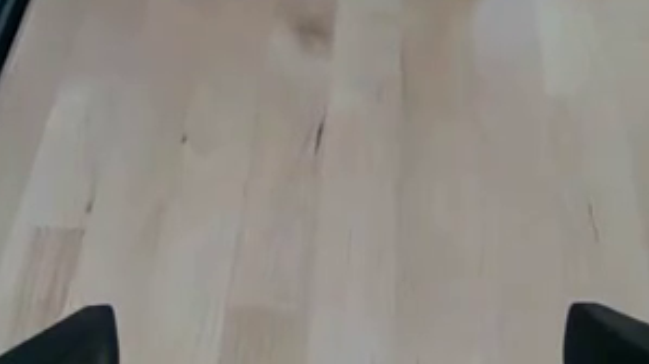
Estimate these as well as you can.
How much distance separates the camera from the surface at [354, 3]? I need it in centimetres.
52.5 cm
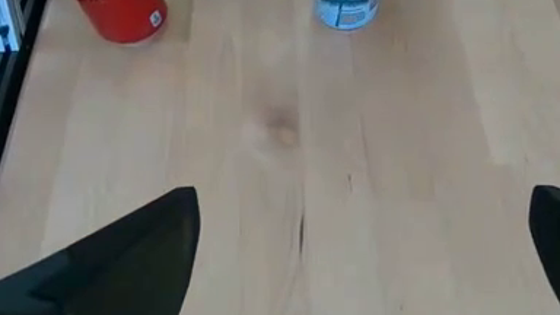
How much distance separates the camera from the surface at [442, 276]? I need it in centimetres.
31.2 cm
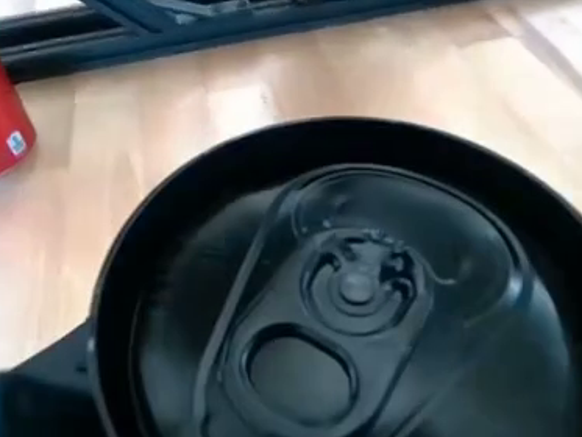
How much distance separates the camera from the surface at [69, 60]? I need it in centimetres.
37.8 cm
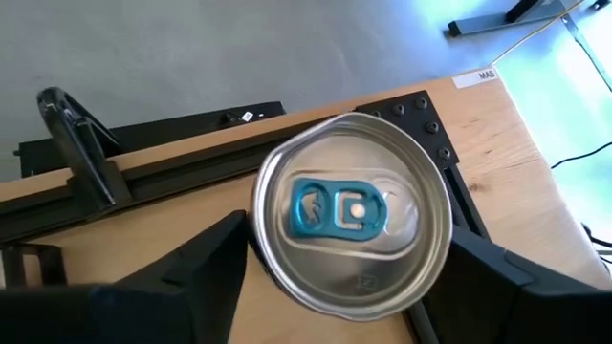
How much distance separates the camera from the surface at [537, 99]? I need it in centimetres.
157.9 cm
